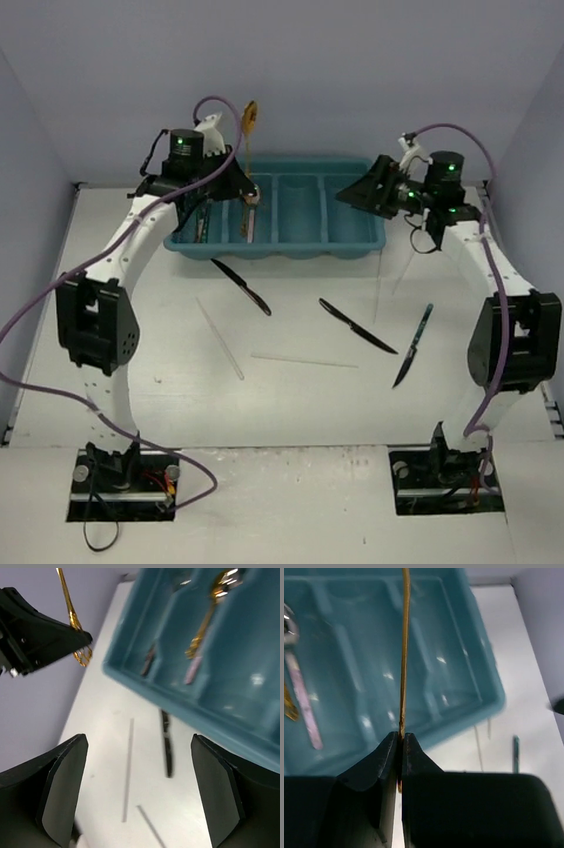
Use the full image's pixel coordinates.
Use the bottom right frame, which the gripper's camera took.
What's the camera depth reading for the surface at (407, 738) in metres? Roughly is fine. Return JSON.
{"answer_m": 0.13}

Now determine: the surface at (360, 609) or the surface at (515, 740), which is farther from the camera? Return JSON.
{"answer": "surface at (515, 740)"}

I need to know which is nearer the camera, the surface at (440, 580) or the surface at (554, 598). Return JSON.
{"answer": "surface at (440, 580)"}

